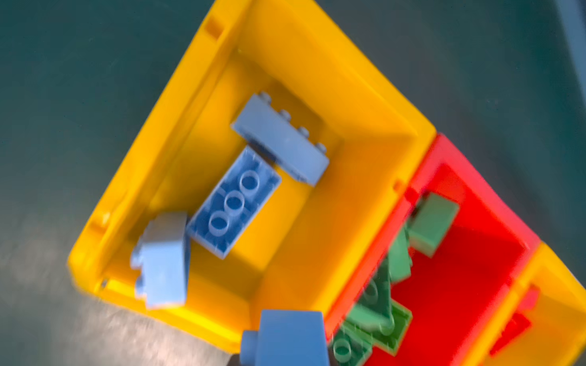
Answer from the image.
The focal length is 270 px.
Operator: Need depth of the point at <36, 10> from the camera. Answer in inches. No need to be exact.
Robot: 6 in
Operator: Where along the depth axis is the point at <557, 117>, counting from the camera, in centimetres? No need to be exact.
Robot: 30 cm
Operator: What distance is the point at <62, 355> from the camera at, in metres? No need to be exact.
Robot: 0.18 m
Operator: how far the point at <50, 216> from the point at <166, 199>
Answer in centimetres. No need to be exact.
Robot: 7 cm
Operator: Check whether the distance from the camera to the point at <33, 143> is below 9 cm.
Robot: Nope
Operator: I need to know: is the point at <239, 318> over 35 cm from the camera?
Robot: Nope
